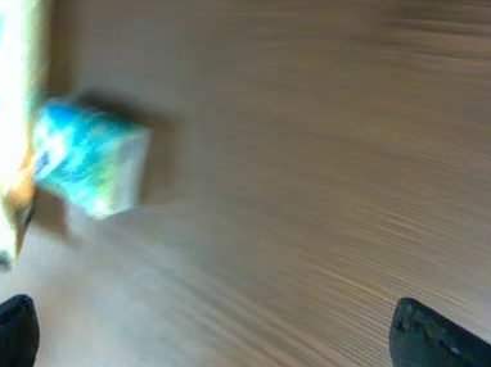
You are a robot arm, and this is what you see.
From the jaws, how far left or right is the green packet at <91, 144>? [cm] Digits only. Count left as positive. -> +7.1
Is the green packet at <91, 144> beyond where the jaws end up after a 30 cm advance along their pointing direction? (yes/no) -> No.
